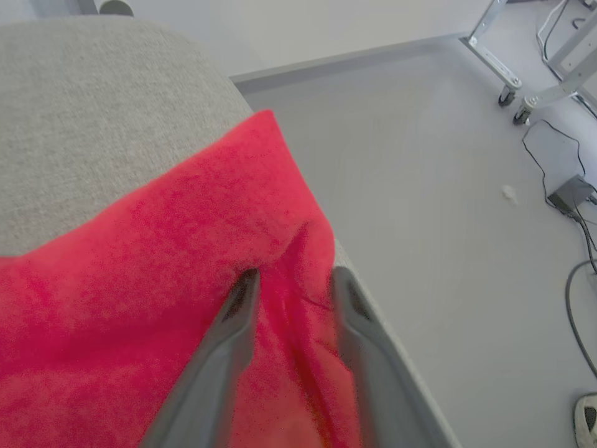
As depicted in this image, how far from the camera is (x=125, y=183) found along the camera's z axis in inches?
6.81

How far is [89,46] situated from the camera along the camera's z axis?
197 mm

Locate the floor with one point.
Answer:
(451, 218)

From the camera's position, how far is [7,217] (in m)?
0.16

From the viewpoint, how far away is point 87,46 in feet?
0.65

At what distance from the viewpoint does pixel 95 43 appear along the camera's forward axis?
197mm

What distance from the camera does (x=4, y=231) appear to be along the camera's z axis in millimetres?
158
